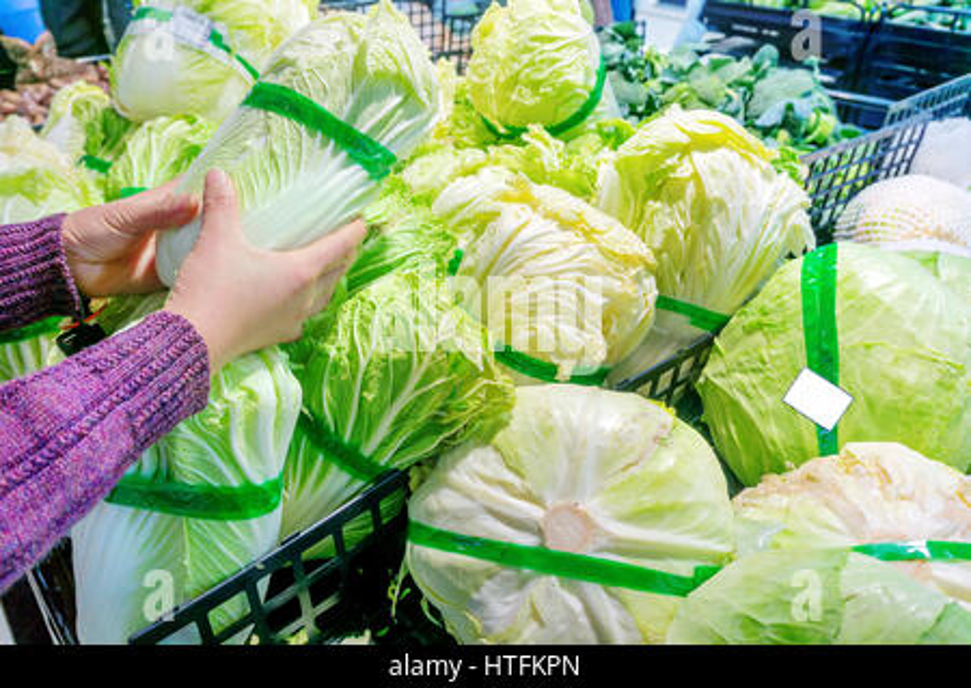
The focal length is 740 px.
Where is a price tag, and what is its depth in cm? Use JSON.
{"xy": [818, 400], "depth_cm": 57.0}
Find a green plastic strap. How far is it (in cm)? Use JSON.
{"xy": [559, 561], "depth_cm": 45.2}
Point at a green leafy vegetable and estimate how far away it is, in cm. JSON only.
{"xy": [570, 510], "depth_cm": 45.9}
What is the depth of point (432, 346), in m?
0.48
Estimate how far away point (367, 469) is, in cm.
49.7
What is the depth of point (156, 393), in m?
0.40
